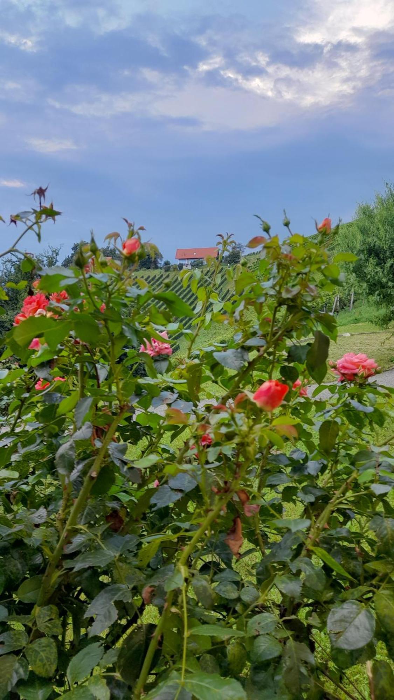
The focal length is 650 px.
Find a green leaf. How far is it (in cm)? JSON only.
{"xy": [135, 653], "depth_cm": 88.4}
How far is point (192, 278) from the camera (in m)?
1.350
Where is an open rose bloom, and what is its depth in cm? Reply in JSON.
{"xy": [354, 366], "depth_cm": 129.7}
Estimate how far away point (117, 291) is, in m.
0.908
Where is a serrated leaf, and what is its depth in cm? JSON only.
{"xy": [215, 631], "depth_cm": 76.3}
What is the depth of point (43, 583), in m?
1.024
